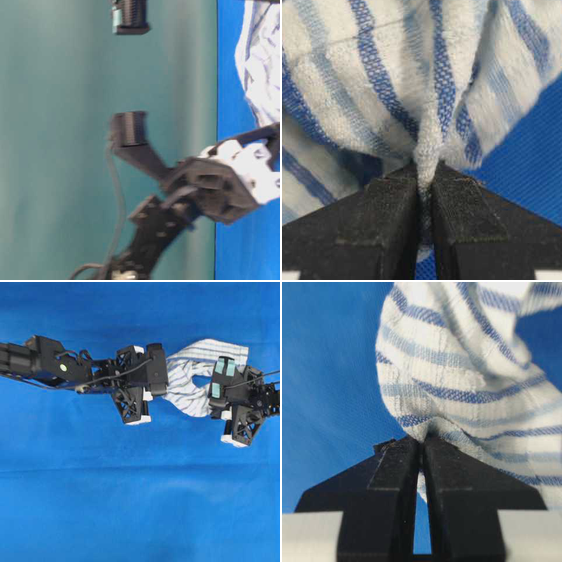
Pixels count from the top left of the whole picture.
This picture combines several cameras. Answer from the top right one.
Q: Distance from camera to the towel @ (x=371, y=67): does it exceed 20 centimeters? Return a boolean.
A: false
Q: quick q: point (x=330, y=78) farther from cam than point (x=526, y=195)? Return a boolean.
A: false
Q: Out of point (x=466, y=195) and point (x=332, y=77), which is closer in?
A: point (x=466, y=195)
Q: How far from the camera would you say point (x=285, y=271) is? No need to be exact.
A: 8 centimeters
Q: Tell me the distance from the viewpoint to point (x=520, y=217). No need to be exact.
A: 10 centimeters
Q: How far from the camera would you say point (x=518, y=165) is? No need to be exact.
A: 17 centimeters
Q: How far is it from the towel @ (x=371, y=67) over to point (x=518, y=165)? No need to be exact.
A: 6 centimeters
